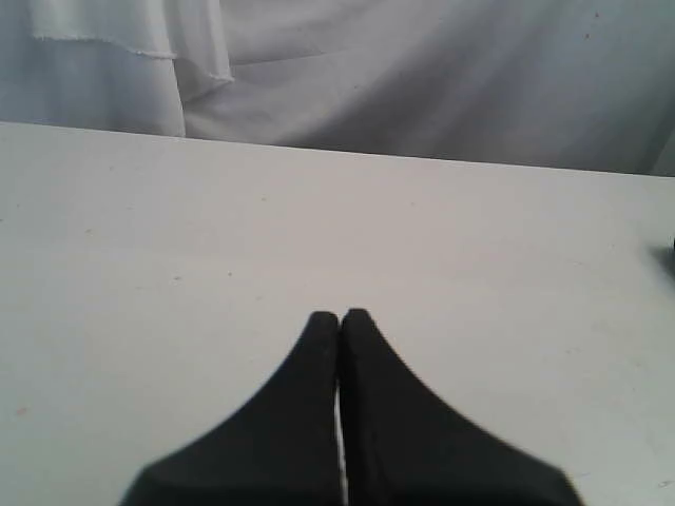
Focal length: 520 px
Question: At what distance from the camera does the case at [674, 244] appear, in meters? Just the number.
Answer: 0.537

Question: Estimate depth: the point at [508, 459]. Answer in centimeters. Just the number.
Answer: 6.0

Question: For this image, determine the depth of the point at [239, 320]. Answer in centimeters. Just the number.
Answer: 39.7

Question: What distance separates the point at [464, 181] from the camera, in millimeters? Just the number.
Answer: 631

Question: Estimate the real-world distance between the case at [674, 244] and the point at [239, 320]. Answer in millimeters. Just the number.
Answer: 446

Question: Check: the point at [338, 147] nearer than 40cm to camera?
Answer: No.

